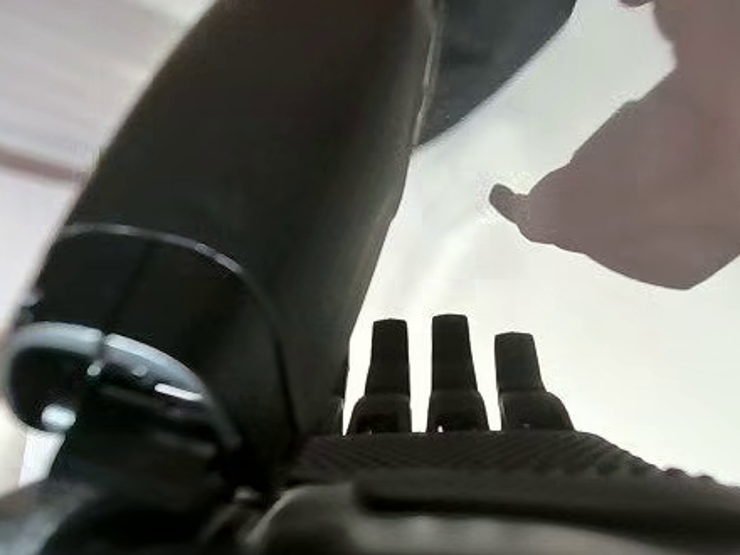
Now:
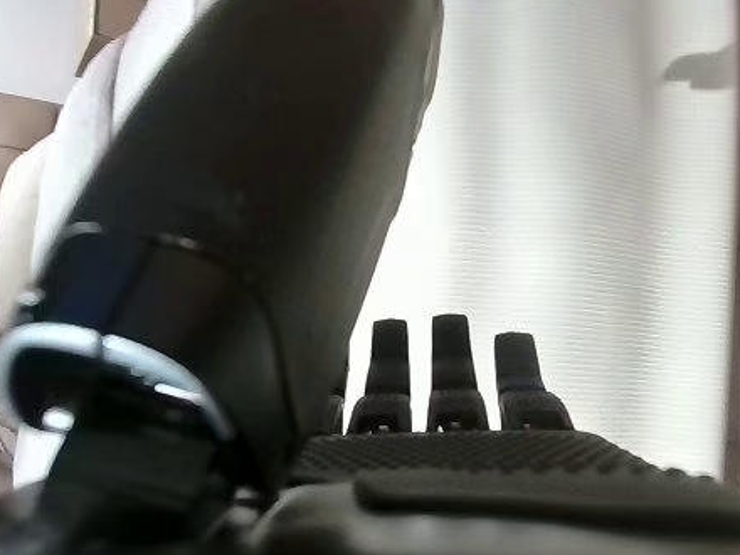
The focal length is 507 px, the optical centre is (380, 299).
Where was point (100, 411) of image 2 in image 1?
on the gripper
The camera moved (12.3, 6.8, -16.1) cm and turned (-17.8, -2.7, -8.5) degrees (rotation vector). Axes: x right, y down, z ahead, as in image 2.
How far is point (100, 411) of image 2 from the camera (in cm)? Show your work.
Match in image 1: it moves with the camera, so can't triangulate
Depth ~ 5.5 cm
